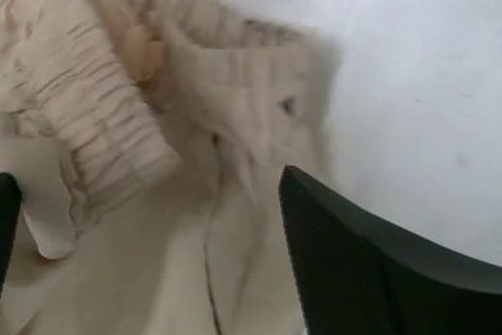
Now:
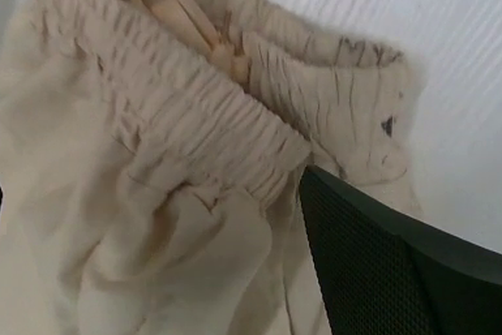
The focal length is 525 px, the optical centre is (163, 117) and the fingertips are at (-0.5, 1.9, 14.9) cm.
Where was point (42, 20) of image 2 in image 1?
out of view
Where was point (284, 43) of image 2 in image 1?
[202, 29]
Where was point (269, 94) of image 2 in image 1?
[180, 78]
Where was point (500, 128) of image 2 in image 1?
[404, 108]
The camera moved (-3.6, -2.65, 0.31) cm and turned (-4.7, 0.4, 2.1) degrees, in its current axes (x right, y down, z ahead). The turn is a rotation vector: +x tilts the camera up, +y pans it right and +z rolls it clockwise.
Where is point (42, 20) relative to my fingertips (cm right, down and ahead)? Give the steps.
Same point in image 1: out of view, so can't triangulate
Depth by eye ≈ 25.0 cm
Right of the camera = (x - centre x) × depth / focal length = (42 - 163) × 25.0 / 525 = -5.8 cm
Down from the camera = (y - centre y) × depth / focal length = (20 - 117) × 25.0 / 525 = -4.6 cm
Offset = (right, down, depth) - fingertips = (-5.8, -4.6, 25.0) - (-0.5, 1.9, 14.9) = (-5.3, -6.5, 10.1) cm
If I closed now, would that point be between the fingertips? no
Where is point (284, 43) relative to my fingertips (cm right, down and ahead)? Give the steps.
Same point in image 1: (202, 29)
Lens distortion: small
Corrected for the turn = (202, 29) rotated by (4.7, -0.4, -2.1) degrees = (195, -17)
Shift in x = 195 - 284 = -89 px
Pixels from centre = 195 - 163 = 32 px
Depth = (focal length × move right - pixels from centre × move ahead) / shift = (525 × (-3.6) - 32 × 0.31) / (-89) = (-1890 - 9.92) / (-89) = -1899.92 / (-89) = 21.3 cm
Right of the camera = (x - centre x) × depth / focal length = (284 - 163) × 21.3 / 525 = 4.9 cm
Down from the camera = (y - centre y) × depth / focal length = (43 - 117) × 21.3 / 525 = -3.0 cm
Offset = (right, down, depth) - fingertips = (4.9, -3.0, 21.3) - (-0.5, 1.9, 14.9) = (5.4, -4.9, 6.4) cm
If I closed now, would that point be between the fingertips? no
